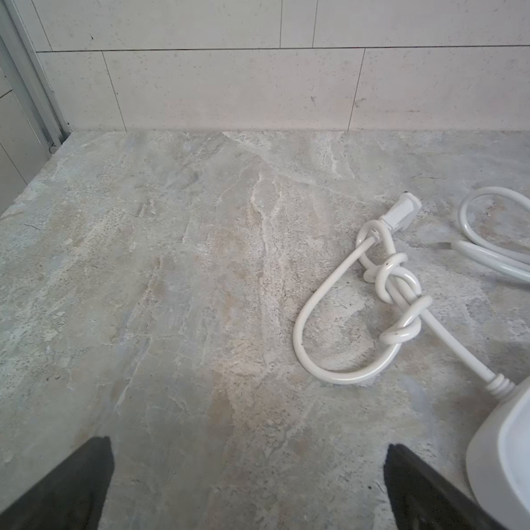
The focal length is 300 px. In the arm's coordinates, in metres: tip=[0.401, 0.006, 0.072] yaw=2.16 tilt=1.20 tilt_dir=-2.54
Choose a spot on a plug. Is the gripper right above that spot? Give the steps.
Plug: at (403, 210)
Going straight down, the gripper lands at: (251, 493)
Offset right in the image ≈ 0.120 m
Offset up in the image ≈ 0.165 m
Image right, in the arm's axes = (cos(yaw), sin(yaw)) = (cos(2.16), sin(2.16)) = (-0.556, 0.831)
Image up, in the arm's axes = (-sin(yaw), cos(yaw)) = (-0.831, -0.556)
Move = offset right × image right + offset up × image up = 0.120 × (-0.556, 0.831) + 0.165 × (-0.831, -0.556) = (-0.204, 0.008) m
Goal = tip + move = (0.401, 0.006) + (-0.204, 0.008) = (0.197, 0.014) m
Distance to move = √((-0.204)² + 0.008²) = 0.204 m
Lined up (within 0.02 m)? 0.204 ≥ 0.02, so no
